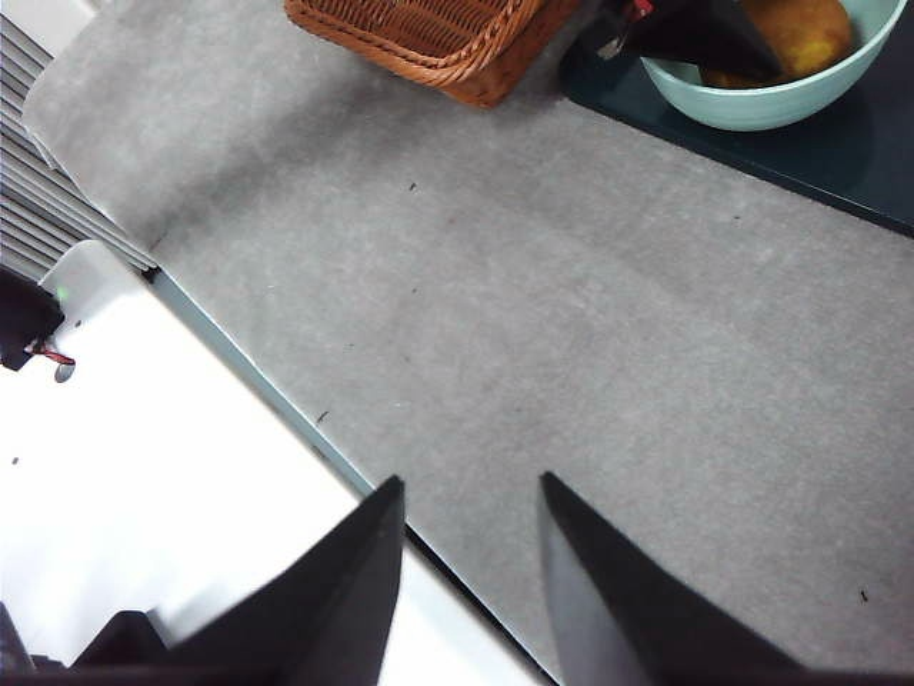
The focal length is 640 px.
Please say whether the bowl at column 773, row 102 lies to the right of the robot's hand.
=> yes
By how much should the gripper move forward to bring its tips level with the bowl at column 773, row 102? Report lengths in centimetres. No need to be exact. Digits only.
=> 20
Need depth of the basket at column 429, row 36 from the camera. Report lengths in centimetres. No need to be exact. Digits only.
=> 45
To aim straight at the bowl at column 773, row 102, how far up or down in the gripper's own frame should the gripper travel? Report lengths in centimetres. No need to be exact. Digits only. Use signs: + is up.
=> +7
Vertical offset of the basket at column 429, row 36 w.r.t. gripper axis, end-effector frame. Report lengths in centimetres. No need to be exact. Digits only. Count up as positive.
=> +11
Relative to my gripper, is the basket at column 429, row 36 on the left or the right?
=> left
